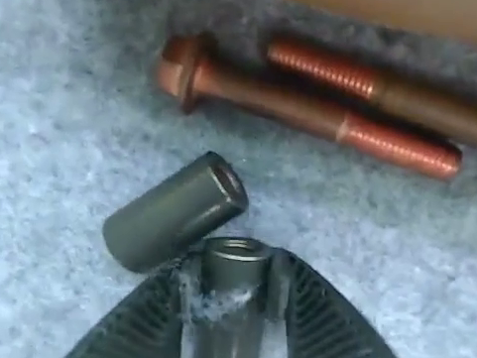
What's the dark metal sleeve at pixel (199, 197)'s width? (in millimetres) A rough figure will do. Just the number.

16

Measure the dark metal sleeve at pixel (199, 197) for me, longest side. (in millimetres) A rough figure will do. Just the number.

36

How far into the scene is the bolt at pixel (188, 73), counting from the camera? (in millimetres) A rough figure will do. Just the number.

100

